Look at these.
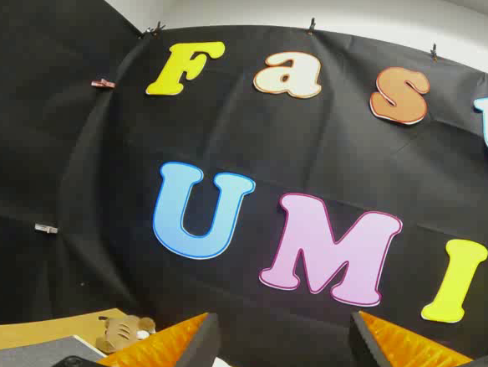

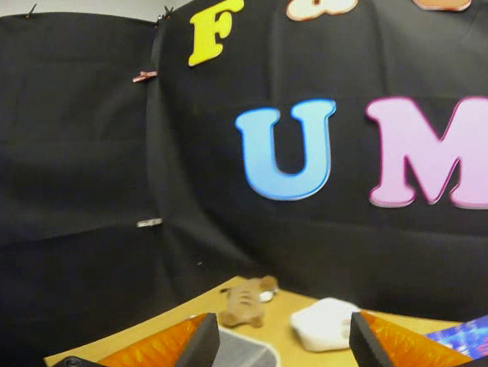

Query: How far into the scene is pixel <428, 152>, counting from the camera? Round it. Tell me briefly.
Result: Pixel <428, 152> sits 56 cm from the camera.
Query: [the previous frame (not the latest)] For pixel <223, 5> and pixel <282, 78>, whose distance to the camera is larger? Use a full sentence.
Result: Ranking pixel <223, 5> and pixel <282, 78> by depth, the farther comes out as pixel <223, 5>.
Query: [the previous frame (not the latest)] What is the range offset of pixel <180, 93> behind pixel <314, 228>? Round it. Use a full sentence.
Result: Relative to the camera, pixel <180, 93> is deeper than pixel <314, 228> by 29 cm.
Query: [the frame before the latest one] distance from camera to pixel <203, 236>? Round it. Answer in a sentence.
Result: The distance between the camera and pixel <203, 236> comes out to 84 cm.
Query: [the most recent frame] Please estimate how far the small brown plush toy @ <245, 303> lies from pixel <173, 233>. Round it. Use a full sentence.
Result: The segment joining the small brown plush toy @ <245, 303> and pixel <173, 233> has a length of 60 cm.
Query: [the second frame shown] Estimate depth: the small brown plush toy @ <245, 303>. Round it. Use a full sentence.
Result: The range from the camera to the small brown plush toy @ <245, 303> is 66 cm.
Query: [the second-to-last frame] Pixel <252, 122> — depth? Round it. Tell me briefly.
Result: Pixel <252, 122> appears at a camera distance of 89 cm.
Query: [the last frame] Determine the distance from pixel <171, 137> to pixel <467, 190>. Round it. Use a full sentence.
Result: A string stretched from pixel <171, 137> to pixel <467, 190> would measure 111 cm.
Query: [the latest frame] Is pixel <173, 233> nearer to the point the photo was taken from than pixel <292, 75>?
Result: no
